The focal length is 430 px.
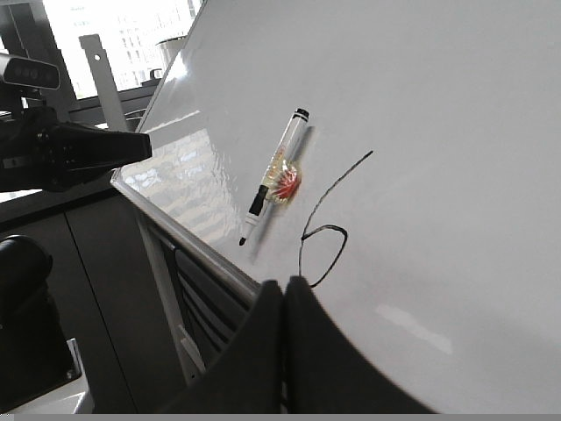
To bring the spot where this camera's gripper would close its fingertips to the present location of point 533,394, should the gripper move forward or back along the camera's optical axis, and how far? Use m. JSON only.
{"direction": "forward", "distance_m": 0.079}

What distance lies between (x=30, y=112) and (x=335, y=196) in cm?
25.6

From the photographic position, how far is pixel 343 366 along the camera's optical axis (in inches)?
2.93

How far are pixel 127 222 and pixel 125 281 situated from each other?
0.515 feet

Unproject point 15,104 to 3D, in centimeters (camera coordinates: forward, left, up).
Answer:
(37.1, 23.0, 8.3)

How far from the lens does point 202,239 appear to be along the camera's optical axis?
0.504m

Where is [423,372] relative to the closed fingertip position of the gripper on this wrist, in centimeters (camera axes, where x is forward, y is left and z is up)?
(12.1, -7.6, -6.2)

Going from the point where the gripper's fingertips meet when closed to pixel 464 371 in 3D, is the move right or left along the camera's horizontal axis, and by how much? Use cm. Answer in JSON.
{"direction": "right", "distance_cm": 9.2}

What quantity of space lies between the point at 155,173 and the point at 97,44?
1.049 ft

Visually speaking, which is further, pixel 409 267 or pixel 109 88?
pixel 109 88

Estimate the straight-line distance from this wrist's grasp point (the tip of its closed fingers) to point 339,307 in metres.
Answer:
0.193

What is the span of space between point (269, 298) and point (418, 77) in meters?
0.274

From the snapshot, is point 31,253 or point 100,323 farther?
point 100,323

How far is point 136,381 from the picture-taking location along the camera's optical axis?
117.8 centimetres

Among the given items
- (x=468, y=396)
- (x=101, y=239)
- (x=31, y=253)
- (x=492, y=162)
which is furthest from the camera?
(x=101, y=239)

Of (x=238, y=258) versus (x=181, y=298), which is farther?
(x=181, y=298)

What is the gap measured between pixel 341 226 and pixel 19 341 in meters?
0.346

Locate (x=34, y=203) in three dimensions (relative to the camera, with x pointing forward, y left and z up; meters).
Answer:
(0.899, 0.517, -0.003)

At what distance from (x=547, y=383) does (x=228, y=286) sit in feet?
0.928

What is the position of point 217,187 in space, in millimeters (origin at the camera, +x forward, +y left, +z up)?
(526, 81, 17)

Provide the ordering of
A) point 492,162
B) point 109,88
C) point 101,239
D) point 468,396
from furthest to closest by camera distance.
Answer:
point 101,239, point 109,88, point 492,162, point 468,396

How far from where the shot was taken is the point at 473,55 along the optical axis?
29.4 centimetres

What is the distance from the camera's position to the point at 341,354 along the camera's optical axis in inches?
3.07

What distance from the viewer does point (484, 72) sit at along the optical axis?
283 mm

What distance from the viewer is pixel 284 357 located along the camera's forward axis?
0.096 metres

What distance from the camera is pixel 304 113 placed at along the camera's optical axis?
39.9 centimetres

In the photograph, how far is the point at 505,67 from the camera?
271 mm
